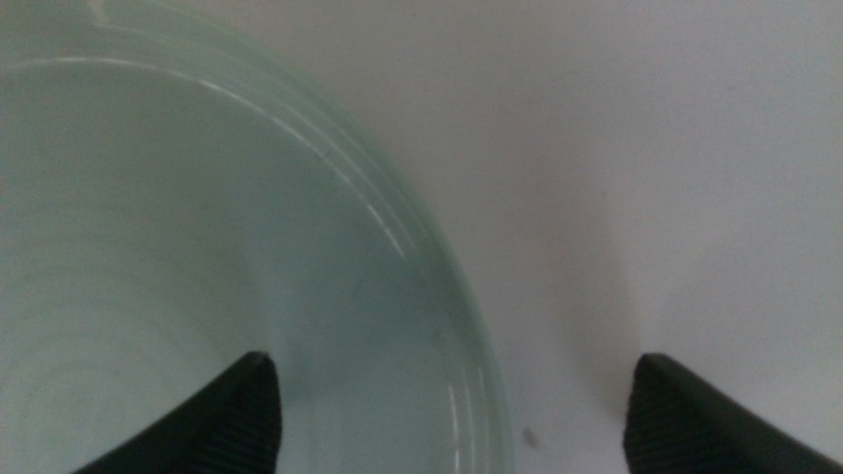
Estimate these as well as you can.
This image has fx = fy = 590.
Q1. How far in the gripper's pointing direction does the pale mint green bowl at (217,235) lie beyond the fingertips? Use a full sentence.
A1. Measured along the approach axis, the fingertips are short of the pale mint green bowl at (217,235) by 0.012 m.

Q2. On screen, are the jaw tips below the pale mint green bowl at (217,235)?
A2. Yes.

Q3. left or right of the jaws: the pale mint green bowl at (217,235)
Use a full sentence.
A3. To bring the tool in line with the pale mint green bowl at (217,235), nudge it left.

